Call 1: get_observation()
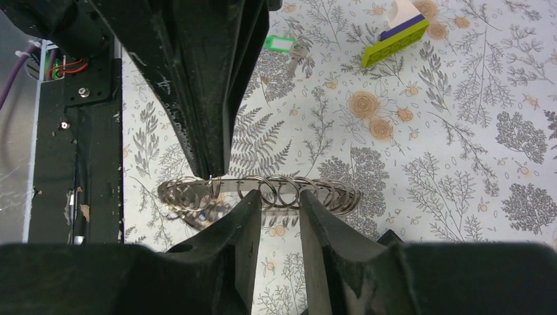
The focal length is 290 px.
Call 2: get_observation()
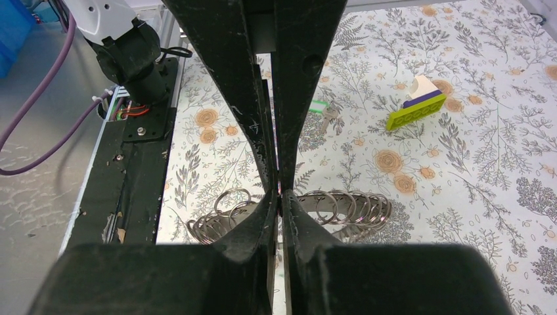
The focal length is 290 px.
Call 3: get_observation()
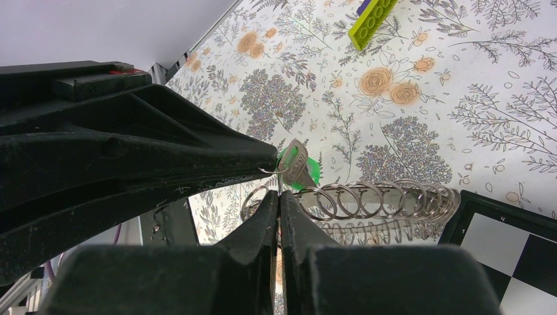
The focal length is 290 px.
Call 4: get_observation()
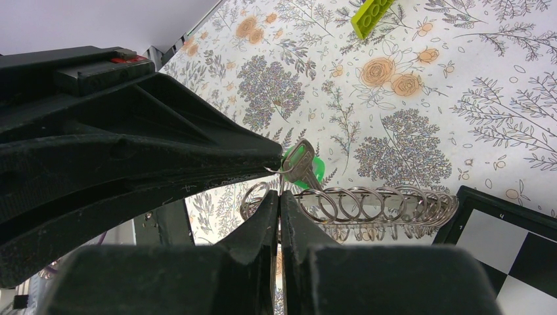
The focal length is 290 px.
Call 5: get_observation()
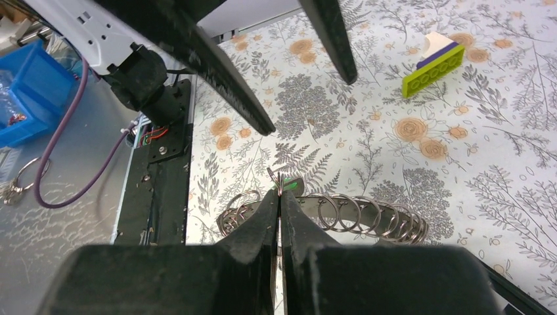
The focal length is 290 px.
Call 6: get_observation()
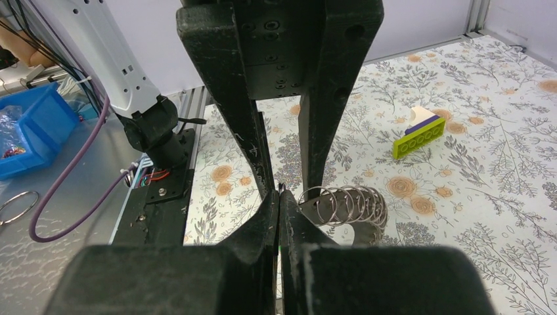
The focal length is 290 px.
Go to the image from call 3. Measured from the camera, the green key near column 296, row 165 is 6.6 in away.
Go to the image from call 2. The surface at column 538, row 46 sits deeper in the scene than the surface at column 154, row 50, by 3.5 in.
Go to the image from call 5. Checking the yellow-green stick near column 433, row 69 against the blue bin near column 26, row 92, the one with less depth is the yellow-green stick.
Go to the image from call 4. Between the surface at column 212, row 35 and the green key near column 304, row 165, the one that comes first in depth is the green key near column 304, row 165.
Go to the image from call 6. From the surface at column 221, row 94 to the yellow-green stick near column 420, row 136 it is 15.9 in.
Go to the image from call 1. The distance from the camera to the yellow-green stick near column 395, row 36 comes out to 14.6 in.
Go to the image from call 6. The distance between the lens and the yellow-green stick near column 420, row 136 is 17.6 in.
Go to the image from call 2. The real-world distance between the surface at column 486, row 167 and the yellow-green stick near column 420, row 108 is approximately 4.9 in.
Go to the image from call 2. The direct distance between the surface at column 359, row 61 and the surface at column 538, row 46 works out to 12.9 in.
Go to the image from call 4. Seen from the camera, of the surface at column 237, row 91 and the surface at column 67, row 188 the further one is the surface at column 237, row 91.
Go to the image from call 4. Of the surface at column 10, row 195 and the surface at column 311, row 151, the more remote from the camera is the surface at column 311, row 151.
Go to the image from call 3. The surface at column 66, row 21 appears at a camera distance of 23.0 in.
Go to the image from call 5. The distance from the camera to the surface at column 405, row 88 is 15.5 in.
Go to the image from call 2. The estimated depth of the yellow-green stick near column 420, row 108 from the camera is 16.8 in.
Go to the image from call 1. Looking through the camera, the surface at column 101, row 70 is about 16.4 in away.
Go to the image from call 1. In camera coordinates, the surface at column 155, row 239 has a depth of 13.9 in.
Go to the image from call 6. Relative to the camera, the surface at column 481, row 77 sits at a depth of 21.9 in.
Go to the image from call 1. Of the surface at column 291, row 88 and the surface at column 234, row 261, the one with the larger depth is the surface at column 291, row 88.
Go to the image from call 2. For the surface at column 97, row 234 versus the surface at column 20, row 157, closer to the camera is the surface at column 97, row 234.
